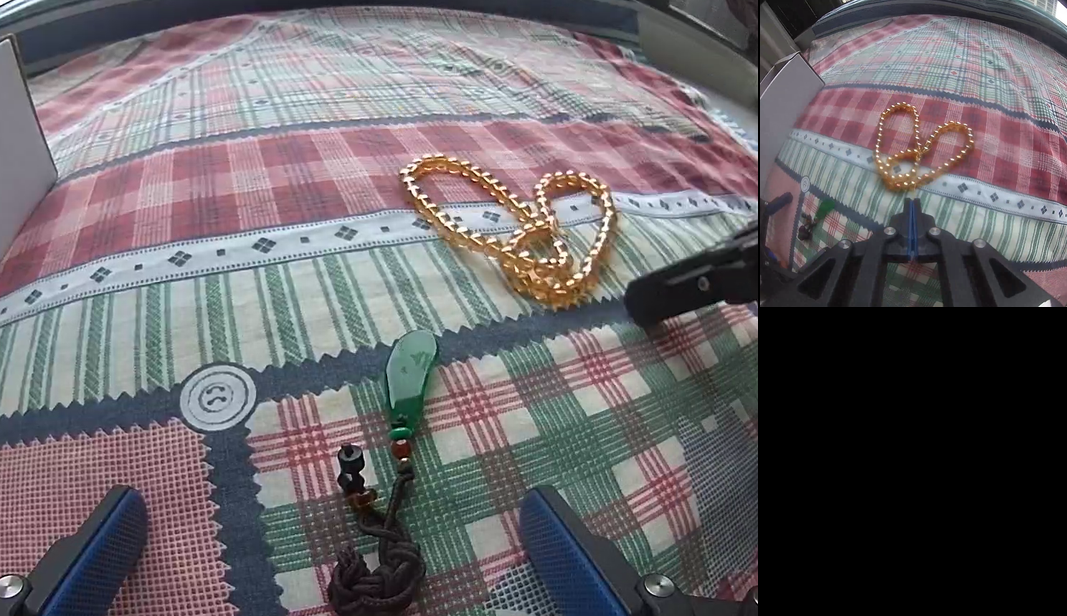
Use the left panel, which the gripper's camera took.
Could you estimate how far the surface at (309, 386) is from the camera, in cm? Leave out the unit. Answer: 12.7
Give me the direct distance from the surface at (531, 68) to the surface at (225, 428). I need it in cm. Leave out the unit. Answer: 42.9
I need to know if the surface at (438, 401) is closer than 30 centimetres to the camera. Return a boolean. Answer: True
